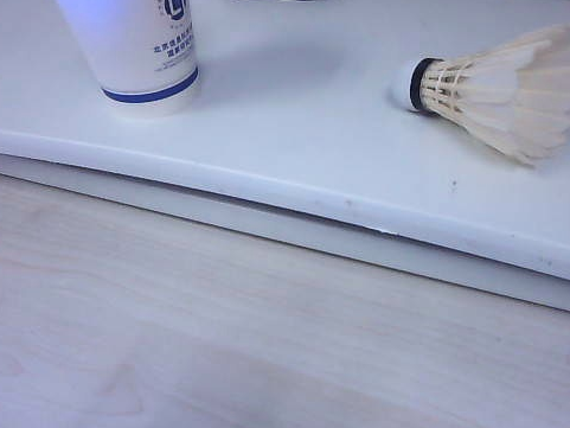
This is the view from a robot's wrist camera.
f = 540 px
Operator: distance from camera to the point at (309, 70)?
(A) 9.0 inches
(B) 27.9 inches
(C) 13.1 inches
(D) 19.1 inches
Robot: (C)
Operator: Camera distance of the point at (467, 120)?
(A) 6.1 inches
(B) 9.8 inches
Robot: (B)
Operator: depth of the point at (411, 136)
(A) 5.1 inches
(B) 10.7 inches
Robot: (B)
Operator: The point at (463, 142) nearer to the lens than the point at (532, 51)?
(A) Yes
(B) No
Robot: (B)
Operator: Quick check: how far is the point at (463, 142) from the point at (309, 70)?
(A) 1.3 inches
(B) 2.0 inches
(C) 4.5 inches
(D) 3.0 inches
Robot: (C)
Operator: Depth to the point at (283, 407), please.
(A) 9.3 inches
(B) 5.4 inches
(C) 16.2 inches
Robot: (A)
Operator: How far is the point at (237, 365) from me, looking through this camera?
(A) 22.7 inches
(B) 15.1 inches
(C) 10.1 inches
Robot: (C)
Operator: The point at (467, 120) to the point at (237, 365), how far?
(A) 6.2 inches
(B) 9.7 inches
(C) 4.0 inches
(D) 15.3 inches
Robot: (A)
